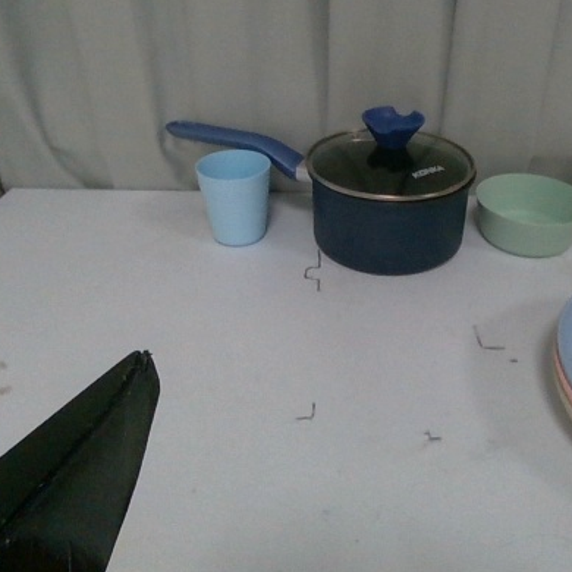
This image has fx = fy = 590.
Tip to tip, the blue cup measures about 10 cm.
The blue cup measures 6 cm across.
